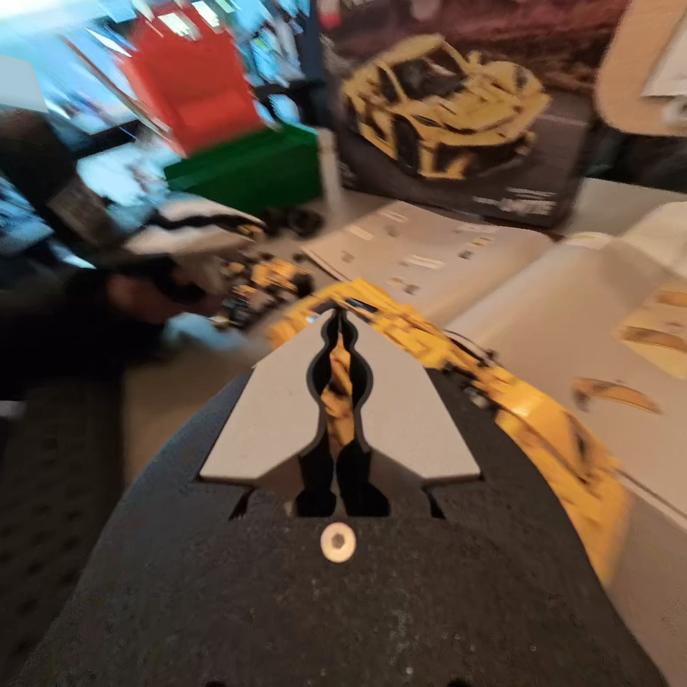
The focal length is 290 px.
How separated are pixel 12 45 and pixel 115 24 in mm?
1088

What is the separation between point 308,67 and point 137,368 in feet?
4.927

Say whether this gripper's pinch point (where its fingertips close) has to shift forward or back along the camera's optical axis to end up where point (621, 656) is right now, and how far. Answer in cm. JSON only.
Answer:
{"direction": "back", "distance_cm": 11.1}

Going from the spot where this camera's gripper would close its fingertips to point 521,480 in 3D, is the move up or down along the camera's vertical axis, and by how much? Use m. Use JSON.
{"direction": "down", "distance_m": 0.045}

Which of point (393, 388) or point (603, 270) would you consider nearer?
point (393, 388)

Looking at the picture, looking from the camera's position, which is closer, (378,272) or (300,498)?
(300,498)

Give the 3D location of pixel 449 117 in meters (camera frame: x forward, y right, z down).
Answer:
(0.362, 0.134, -0.284)

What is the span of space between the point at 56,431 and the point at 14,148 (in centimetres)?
23.1

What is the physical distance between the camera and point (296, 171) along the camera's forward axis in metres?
0.512

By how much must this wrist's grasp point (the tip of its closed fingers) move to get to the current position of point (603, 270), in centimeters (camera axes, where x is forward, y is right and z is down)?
(9.8, 22.7, -4.8)

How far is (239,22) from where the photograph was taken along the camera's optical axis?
3.460 meters

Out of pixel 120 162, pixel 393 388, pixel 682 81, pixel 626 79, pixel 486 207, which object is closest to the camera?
pixel 393 388

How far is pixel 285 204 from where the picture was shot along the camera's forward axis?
0.544m

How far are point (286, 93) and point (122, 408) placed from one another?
107.2 cm

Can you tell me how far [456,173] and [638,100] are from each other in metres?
0.192

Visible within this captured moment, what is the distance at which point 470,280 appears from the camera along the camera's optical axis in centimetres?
29.7

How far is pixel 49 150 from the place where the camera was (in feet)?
0.691

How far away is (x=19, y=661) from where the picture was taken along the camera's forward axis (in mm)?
161

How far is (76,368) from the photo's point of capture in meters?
0.345

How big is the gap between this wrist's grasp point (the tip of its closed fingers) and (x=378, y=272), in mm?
225

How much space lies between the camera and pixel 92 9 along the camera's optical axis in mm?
3343

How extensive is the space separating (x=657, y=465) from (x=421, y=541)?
0.223m

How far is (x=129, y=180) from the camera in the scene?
992 mm

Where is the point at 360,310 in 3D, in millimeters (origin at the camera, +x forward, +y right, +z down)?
(235, 14, -27)

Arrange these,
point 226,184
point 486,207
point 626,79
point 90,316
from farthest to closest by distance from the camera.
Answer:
point 226,184, point 486,207, point 90,316, point 626,79

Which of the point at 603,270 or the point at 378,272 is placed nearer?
the point at 603,270

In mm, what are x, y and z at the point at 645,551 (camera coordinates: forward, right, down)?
(153, 161, 111)
